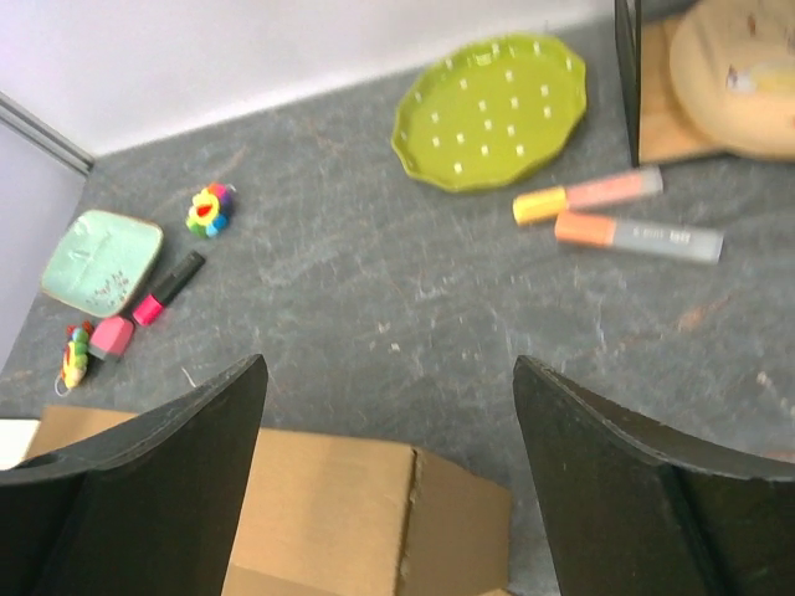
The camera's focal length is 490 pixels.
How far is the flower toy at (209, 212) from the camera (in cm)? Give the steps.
Real span ≈ 7.0 cm
Endpoints: (202, 237), (218, 184)
Span in the image = √((218 − 202)² + (237 − 184)²) = 55 px
Distance = focal length × real span / span in the image = 490 × 7.0 / 55 = 62.4 cm
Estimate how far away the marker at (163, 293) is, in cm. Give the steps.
Real span ≈ 10.7 cm
Endpoints: (138, 323), (198, 253)
Span in the image = √((198 − 138)² + (323 − 253)²) = 92 px
Distance = focal length × real span / span in the image = 490 × 10.7 / 92 = 57.0 cm
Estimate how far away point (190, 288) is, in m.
0.577
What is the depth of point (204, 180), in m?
0.657
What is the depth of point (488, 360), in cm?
39.2
